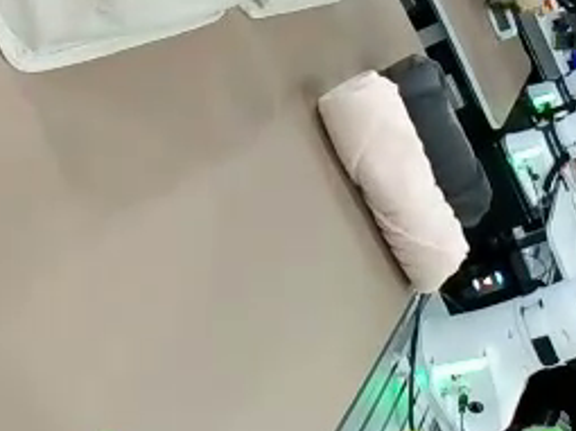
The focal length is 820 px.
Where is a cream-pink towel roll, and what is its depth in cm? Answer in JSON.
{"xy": [362, 111], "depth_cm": 74.5}
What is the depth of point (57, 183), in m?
0.43
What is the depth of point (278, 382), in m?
0.55
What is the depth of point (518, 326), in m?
1.10
